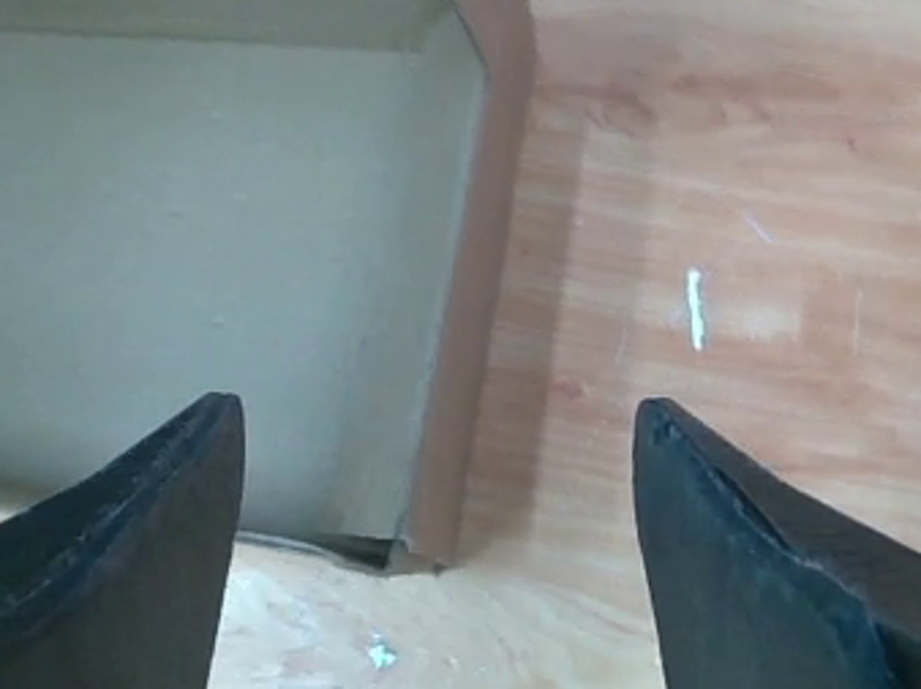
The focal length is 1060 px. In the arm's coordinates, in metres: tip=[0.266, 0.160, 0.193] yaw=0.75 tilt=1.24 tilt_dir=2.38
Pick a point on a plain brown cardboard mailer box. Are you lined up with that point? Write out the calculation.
Plain brown cardboard mailer box: pixel (134, 107)
Going straight down, the gripper lands at: (532, 561)
Gap right in the image: about -0.145 m
Gap up in the image: about 0.170 m
Image right, in the arm's axes = (cos(yaw), sin(yaw)) = (cos(0.75), sin(0.75)) = (0.732, 0.682)
Image up, in the arm's axes = (-sin(yaw), cos(yaw)) = (-0.682, 0.732)
Move = gap right * image right + gap up * image up = -0.145 * (0.732, 0.682) + 0.170 * (-0.682, 0.732) = (-0.222, 0.026) m
Goal = tip + move = (0.266, 0.160) + (-0.222, 0.026) = (0.044, 0.186) m
Length of the move = sqrt((-0.222)^2 + 0.026^2) = 0.224 m
Lined up (within 0.02 m)? 0.224 >= 0.02, so no
